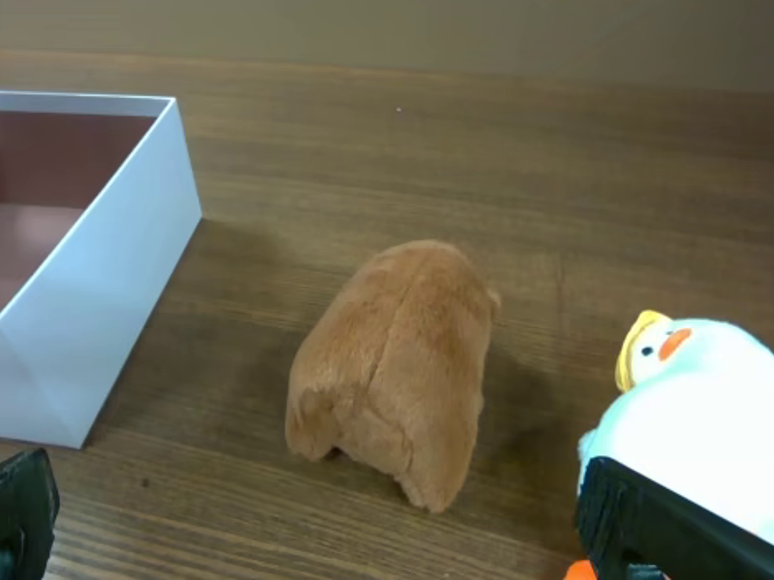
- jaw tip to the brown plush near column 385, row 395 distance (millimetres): 103
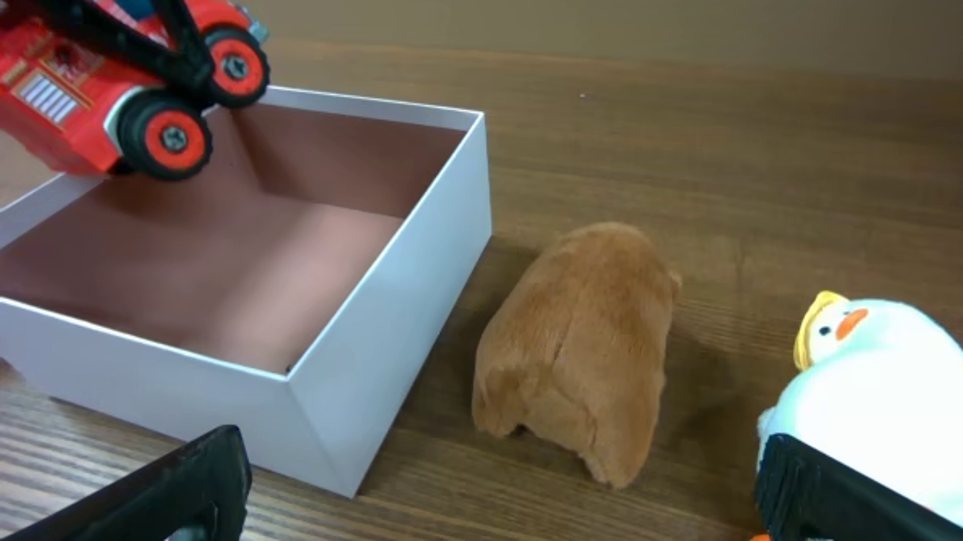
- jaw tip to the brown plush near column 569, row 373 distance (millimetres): 103
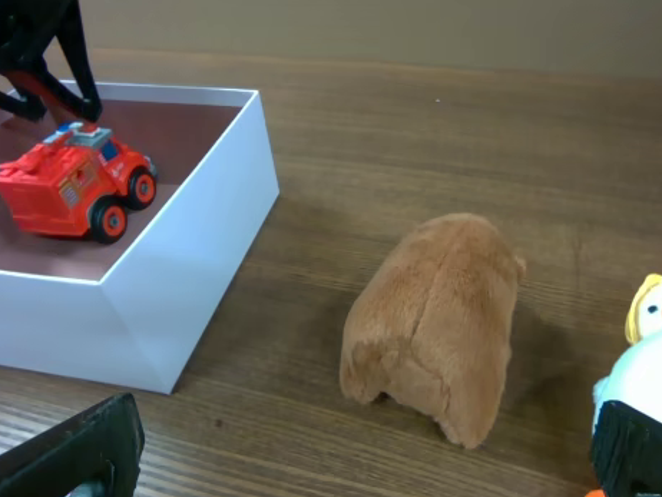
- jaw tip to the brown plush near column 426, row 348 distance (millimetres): 104
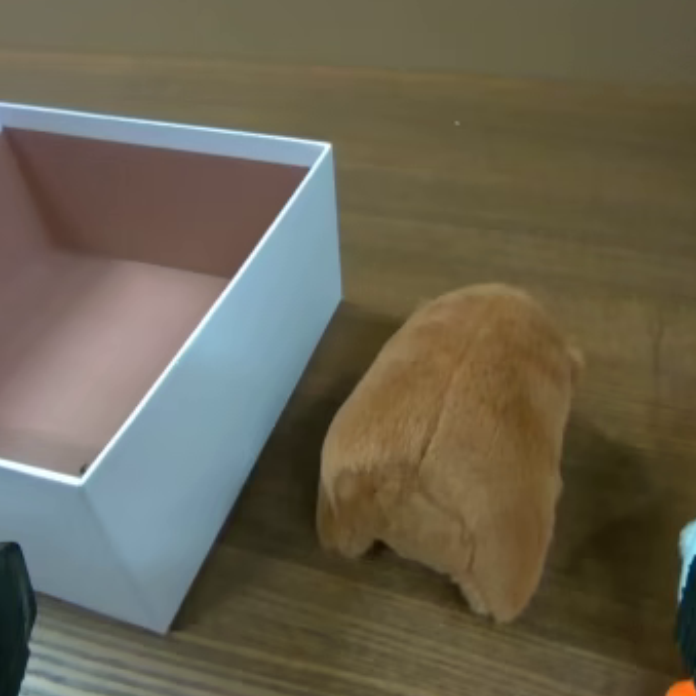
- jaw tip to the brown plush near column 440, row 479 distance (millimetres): 104
